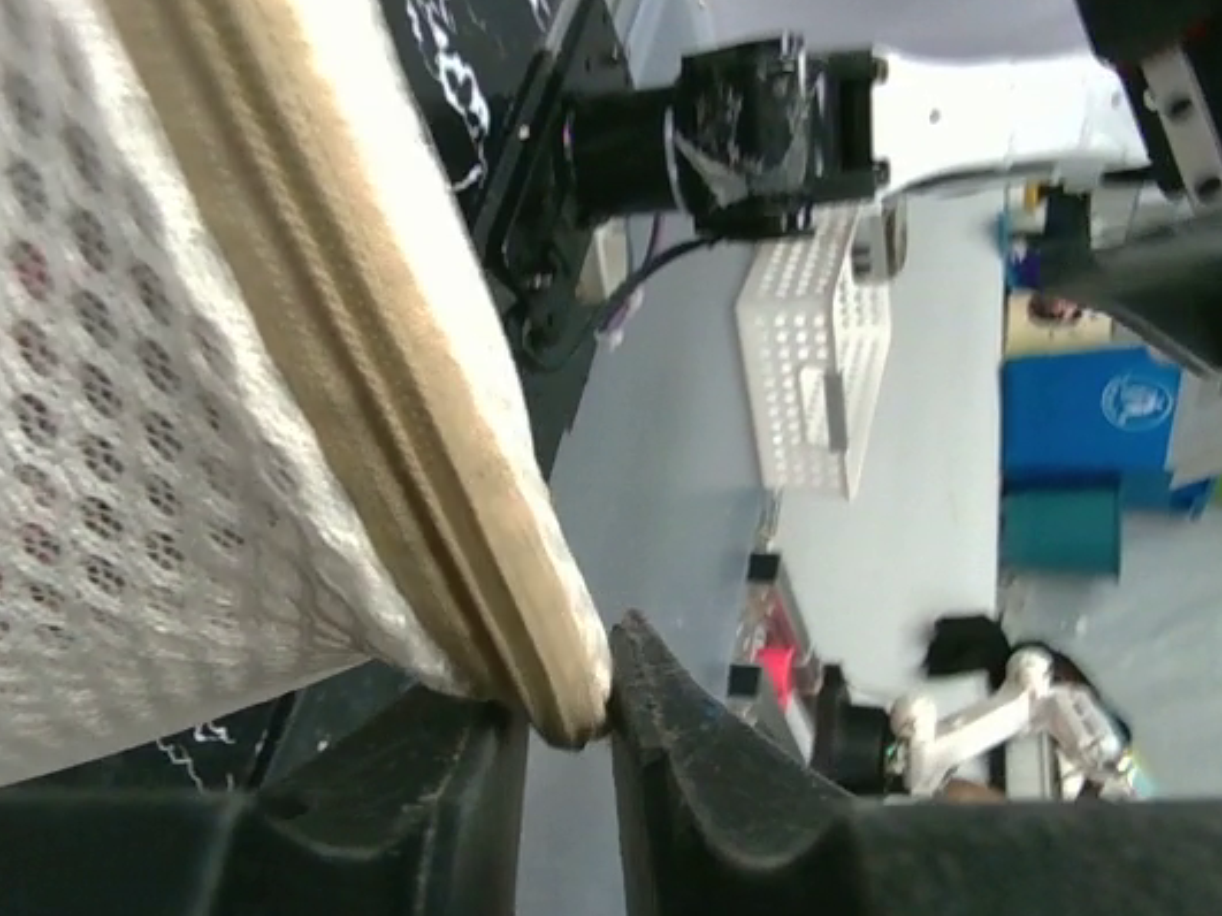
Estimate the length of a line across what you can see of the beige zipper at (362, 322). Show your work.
Physical size ≈ 1.9 cm
Edge pixels: (275, 362), (478, 270)
Apparent size = √((478 − 275)² + (362 − 270)²) = 223 px
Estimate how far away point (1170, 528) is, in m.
2.789
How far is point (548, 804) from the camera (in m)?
0.515
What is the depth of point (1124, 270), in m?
0.175
